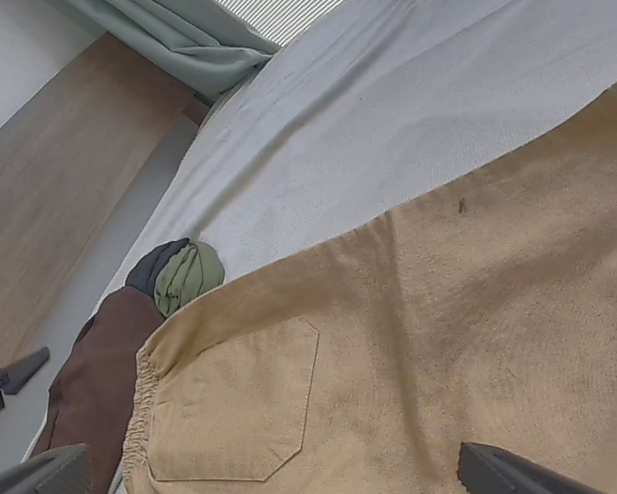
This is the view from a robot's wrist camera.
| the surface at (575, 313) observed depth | 0.171 m |
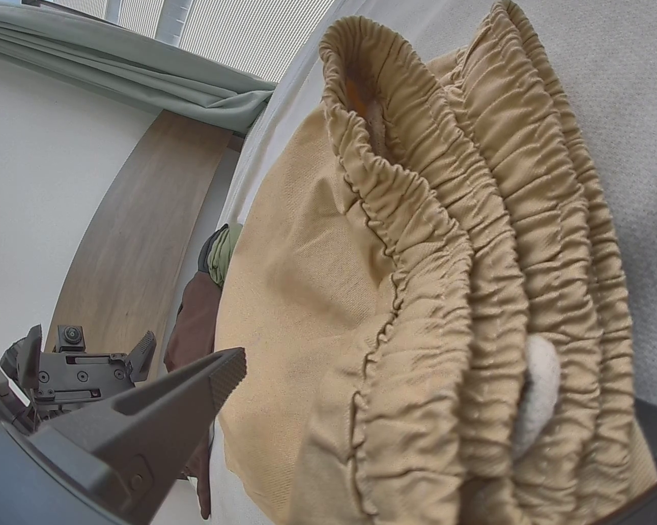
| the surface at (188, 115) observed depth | 1.064 m |
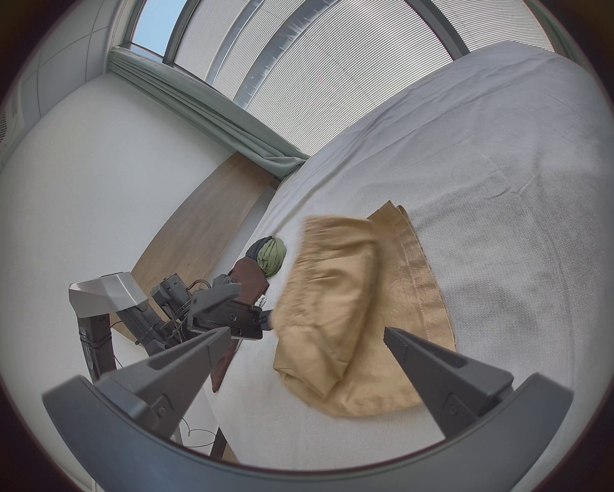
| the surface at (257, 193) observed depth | 1.227 m |
